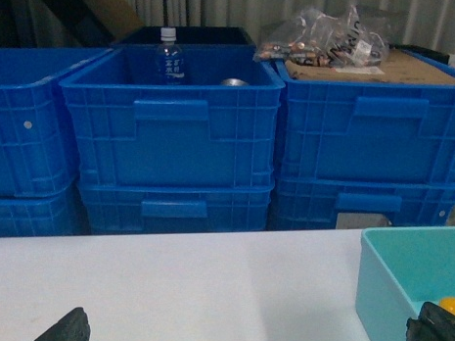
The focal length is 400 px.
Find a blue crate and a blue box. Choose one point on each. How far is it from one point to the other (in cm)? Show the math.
Blue crate: at (198, 134), depth ≈ 57.0 cm
Blue box: at (361, 132), depth ≈ 60.5 cm
Difference in the image plane ≈ 24.8 cm
Depth difference = 60.5 − 57.0 = 3.5 cm
Distance = √(difference in the image plane² + depth difference²) = √(24.8² + 3.5²) = 25.0 cm
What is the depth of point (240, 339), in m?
0.416
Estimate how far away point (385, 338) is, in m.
0.373
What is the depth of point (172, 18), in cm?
183.5
